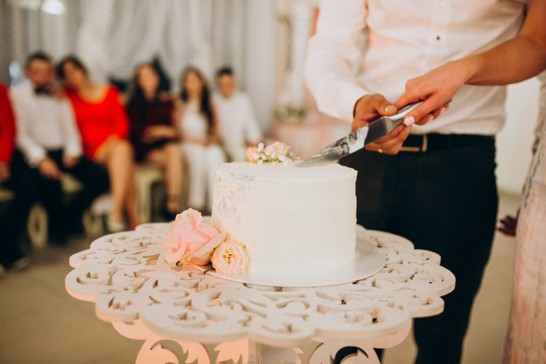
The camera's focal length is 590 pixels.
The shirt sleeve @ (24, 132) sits 139.9 inches from the camera.
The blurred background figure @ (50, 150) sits 143.7 inches from the camera.
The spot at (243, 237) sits 58.3 inches from the camera.
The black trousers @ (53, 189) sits 140.2 inches from the camera.
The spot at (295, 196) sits 57.2 inches from the camera.
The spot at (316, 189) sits 57.5 inches from the camera.
